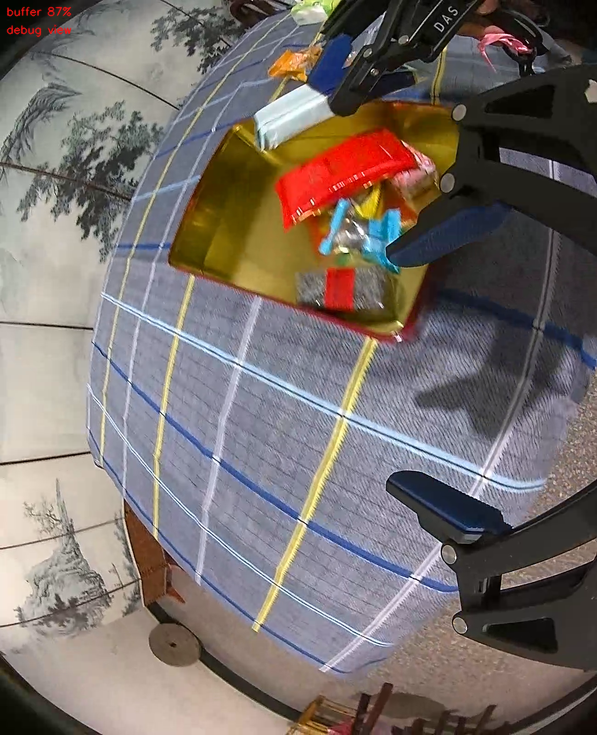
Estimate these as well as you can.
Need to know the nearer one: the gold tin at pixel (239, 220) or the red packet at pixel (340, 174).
The red packet
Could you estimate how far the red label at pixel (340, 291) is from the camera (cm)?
16.4 cm
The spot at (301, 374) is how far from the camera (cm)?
21.9 cm
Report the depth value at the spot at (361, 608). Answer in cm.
18.8 cm
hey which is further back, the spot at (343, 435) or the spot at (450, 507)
The spot at (343, 435)
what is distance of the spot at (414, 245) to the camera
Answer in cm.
8.9 cm
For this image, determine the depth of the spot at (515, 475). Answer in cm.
14.0 cm
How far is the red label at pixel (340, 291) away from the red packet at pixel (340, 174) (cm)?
8.8 cm
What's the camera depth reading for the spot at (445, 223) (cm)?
7.1 cm
